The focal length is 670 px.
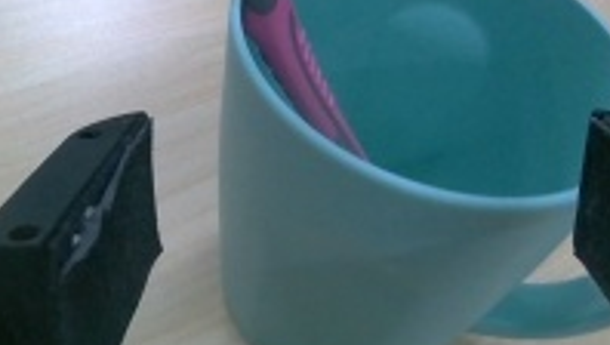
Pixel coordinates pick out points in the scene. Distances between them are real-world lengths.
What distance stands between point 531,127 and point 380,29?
0.048 meters

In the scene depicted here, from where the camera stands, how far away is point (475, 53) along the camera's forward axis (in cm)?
18.1

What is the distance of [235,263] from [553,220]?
0.084m

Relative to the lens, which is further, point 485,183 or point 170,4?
point 170,4

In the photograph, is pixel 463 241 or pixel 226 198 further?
pixel 226 198

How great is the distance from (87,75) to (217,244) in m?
0.086

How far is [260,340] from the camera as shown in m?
0.187

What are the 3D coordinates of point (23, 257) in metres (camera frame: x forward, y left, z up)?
(0.066, 0.027, -0.008)

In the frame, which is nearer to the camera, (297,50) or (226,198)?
(297,50)

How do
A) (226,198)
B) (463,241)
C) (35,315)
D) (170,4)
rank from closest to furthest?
(35,315) → (463,241) → (226,198) → (170,4)

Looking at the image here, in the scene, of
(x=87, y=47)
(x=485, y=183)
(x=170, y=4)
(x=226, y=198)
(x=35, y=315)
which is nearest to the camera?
(x=35, y=315)

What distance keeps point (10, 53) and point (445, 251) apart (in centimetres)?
19.1

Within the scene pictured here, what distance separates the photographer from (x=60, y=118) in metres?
0.230

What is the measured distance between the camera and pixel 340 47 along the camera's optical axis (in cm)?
18.3

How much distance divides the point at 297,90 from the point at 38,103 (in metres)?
0.131

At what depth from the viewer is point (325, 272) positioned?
140mm

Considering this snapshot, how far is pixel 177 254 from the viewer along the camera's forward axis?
0.678 feet

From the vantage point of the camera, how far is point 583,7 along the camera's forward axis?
6.03 inches

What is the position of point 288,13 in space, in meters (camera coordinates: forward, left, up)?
(0.132, 0.003, 0.032)

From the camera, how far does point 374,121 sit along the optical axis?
0.206m

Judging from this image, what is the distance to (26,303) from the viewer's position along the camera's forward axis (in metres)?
0.067

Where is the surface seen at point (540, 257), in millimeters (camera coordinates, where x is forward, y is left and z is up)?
(137, -47, -17)

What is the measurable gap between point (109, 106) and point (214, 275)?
0.077 meters
